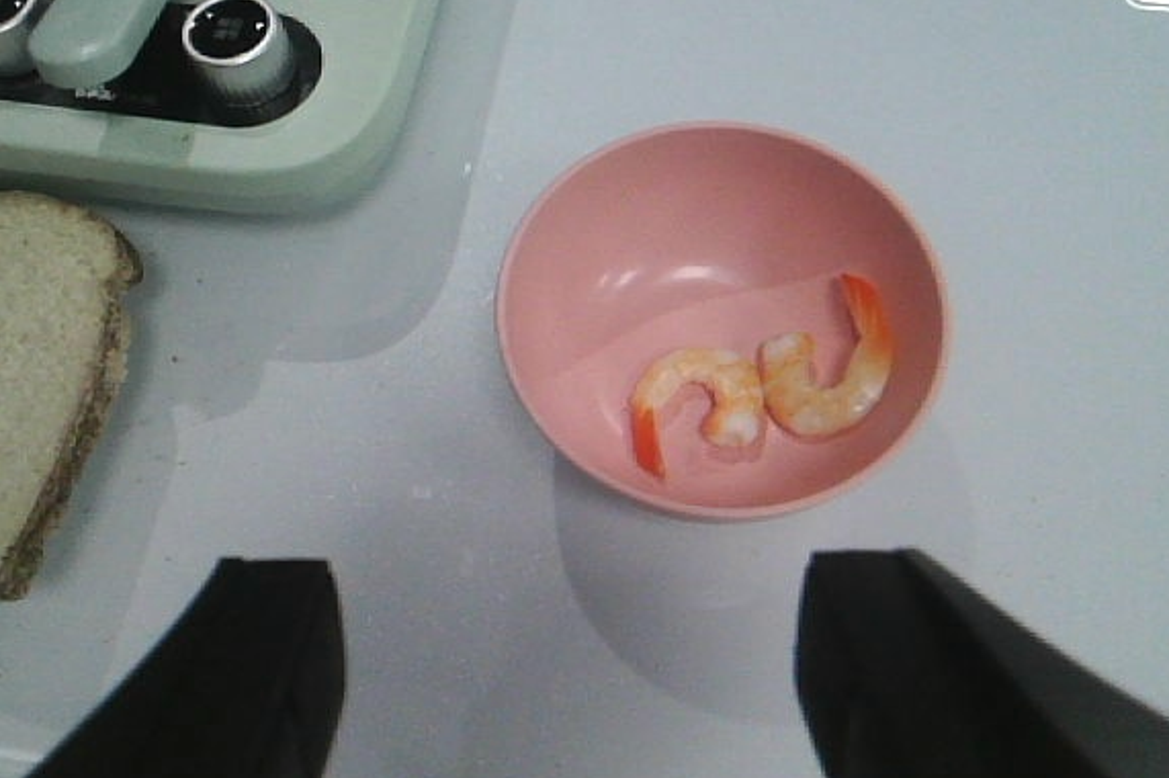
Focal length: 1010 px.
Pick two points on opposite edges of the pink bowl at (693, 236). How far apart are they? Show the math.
Actual span ≈ 13.4 cm
Opposite edges: (498, 321), (946, 321)
Apparent span = 946 − 498 = 448 px
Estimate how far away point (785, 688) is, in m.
0.314
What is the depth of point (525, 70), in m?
0.423
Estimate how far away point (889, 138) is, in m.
0.400
